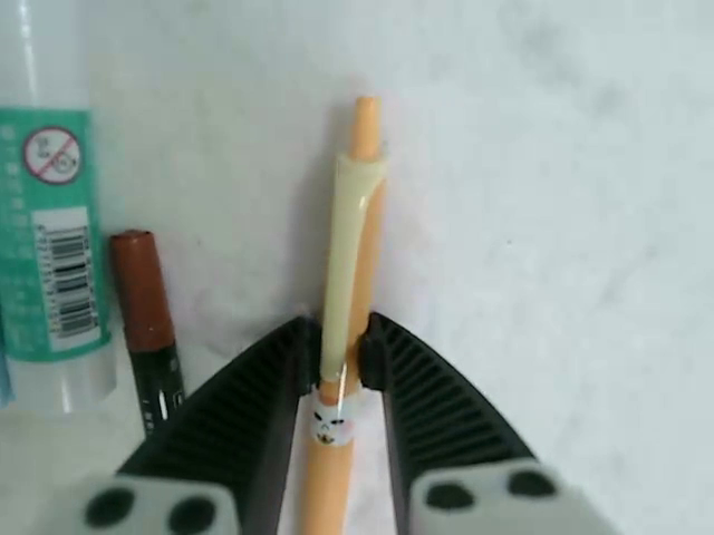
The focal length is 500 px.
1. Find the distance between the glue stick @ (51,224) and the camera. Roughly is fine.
about 9cm
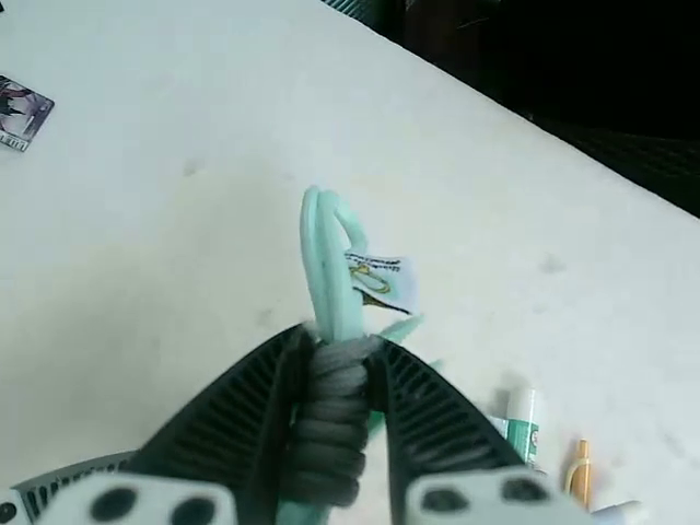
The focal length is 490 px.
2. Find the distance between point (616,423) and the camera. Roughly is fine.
about 31cm
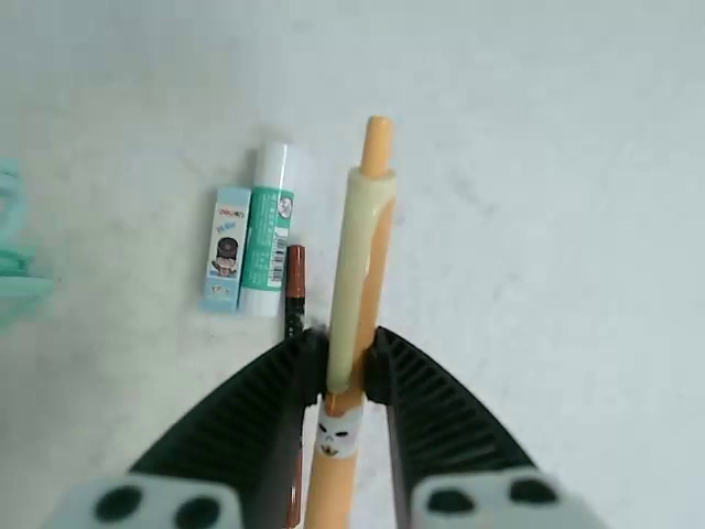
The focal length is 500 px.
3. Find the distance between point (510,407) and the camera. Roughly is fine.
about 28cm
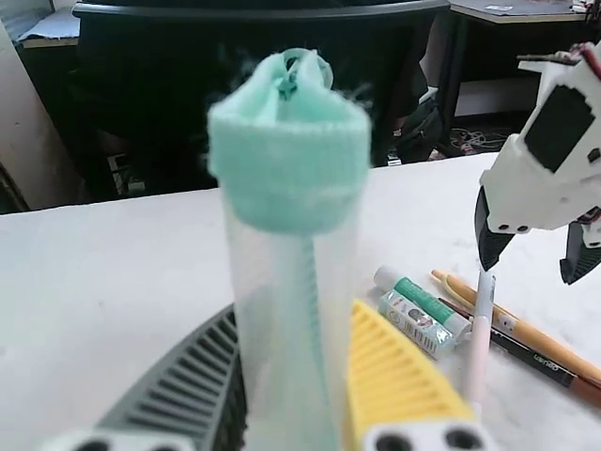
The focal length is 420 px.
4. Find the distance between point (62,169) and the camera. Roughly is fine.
about 125cm
